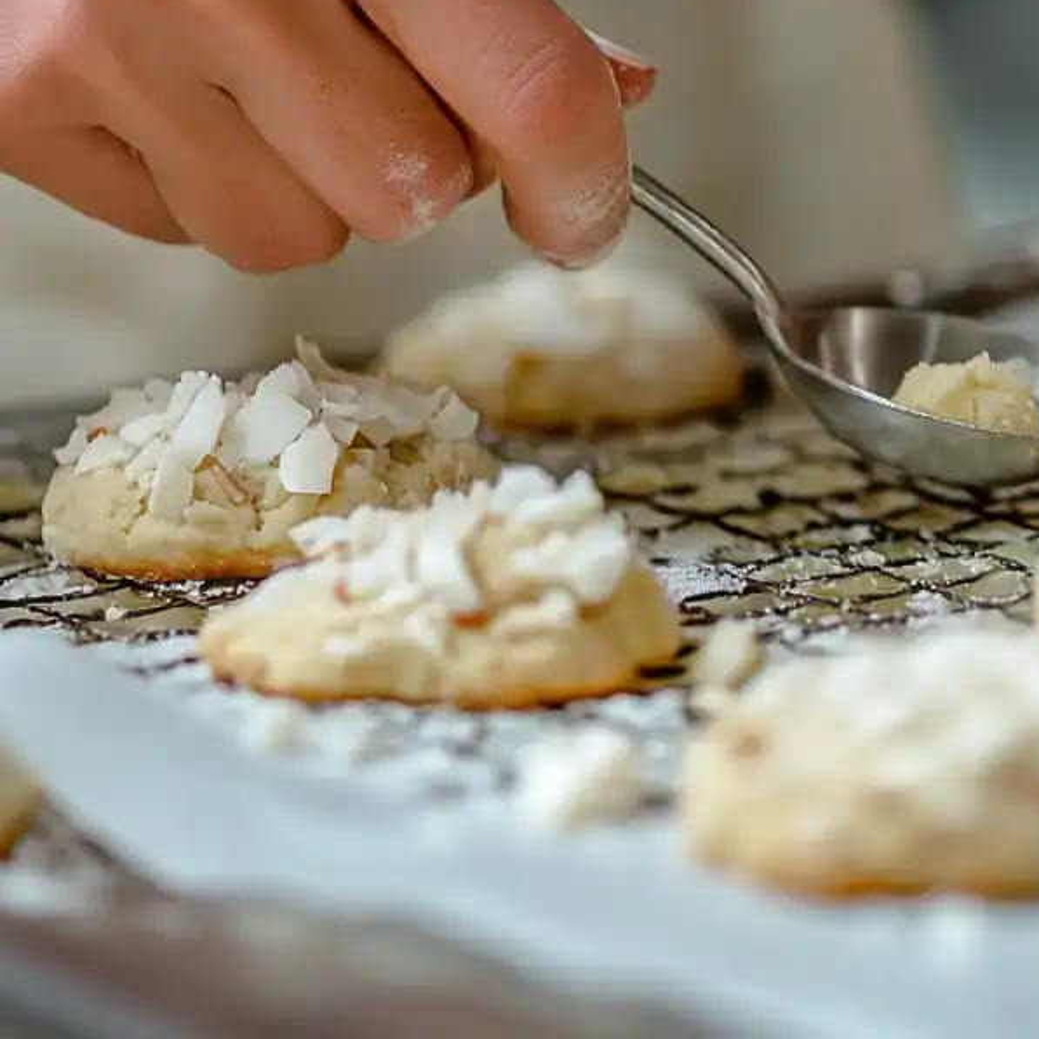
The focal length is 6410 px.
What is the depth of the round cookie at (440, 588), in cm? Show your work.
Edge pixels: (199, 652), (660, 579)
Physical size ≈ 5.4 cm
Size in pixels = √((660 - 199)² + (652 - 579)²) = 467 px
Depth = focal length · physical size / size in pixels = 6410 · 5.4 / 467 = 74.1 cm
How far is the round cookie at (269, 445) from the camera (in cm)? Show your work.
Edge pixels: (42, 525), (478, 414)
Physical size ≈ 5.6 cm
Size in pixels = √((478 - 42)² + (525 - 414)²) = 450 px
Depth = focal length · physical size / size in pixels = 6410 · 5.6 / 450 = 79.8 cm
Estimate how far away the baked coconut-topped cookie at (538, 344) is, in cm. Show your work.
Edge pixels: (377, 364), (732, 336)
Physical size ≈ 4.9 cm
Size in pixels = √((732 - 377)² + (364 - 336)²) = 356 px
Depth = focal length · physical size / size in pixels = 6410 · 4.9 / 356 = 88.2 cm
